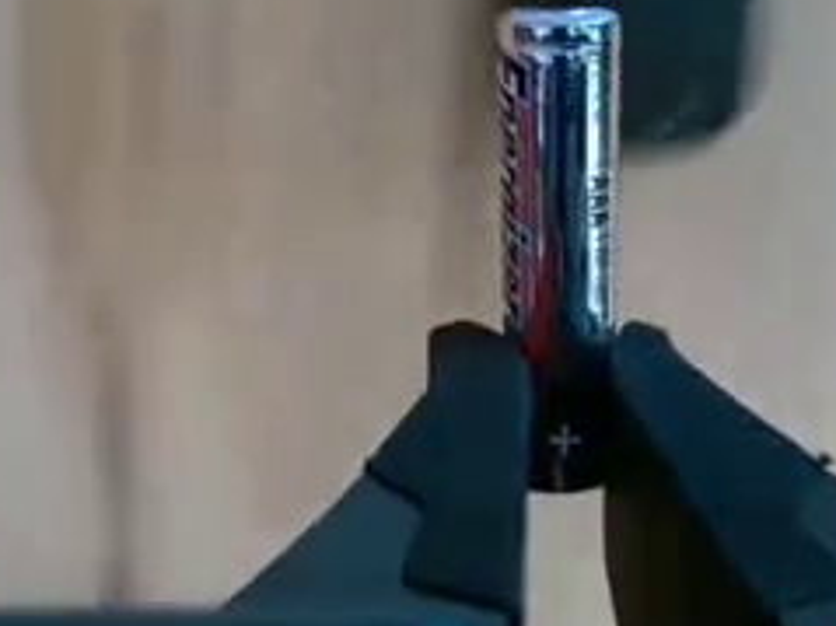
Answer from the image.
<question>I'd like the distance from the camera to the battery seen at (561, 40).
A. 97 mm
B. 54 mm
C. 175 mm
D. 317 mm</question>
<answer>A. 97 mm</answer>
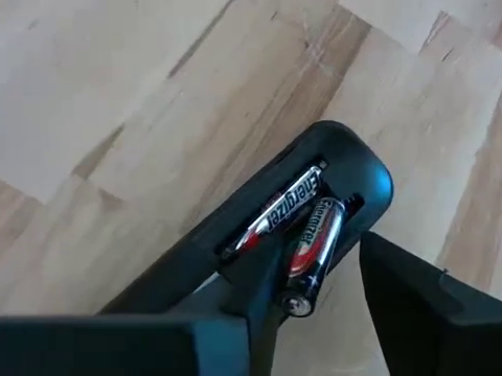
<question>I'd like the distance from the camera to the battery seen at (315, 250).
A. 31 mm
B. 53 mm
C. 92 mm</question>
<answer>C. 92 mm</answer>
